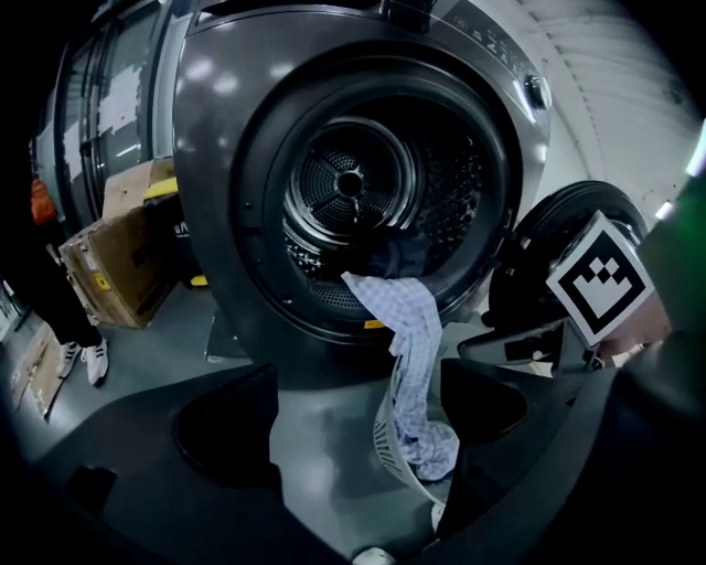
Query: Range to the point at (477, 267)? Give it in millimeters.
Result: 313 mm.
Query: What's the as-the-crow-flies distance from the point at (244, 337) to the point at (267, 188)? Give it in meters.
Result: 0.251 m.
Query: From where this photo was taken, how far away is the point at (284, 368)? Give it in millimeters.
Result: 341 mm.
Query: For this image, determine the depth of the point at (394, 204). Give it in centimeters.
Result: 65.5 cm.
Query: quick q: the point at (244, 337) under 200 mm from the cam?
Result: No.
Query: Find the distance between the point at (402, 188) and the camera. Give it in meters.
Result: 0.611 m.
